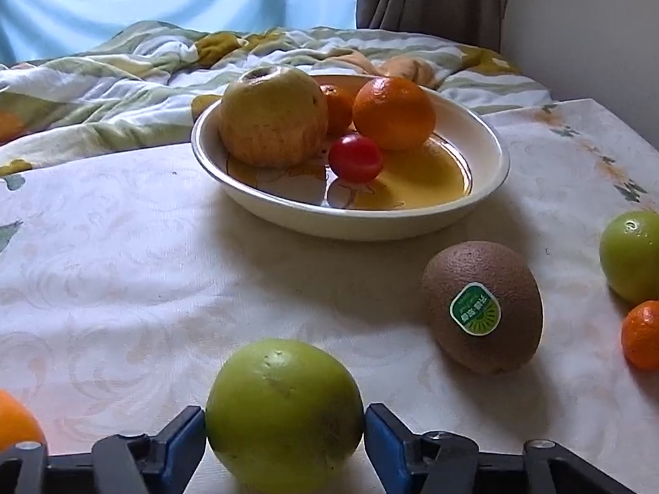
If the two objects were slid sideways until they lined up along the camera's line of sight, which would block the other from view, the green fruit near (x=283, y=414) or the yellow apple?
The green fruit

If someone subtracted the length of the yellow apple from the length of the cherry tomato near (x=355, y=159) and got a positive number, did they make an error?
Yes

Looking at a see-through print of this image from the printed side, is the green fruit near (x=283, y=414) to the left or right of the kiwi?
Left

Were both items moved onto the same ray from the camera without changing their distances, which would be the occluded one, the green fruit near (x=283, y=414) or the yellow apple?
The yellow apple

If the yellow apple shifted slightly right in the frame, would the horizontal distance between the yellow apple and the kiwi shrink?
Yes

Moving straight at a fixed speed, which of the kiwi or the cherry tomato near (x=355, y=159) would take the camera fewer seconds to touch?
The kiwi

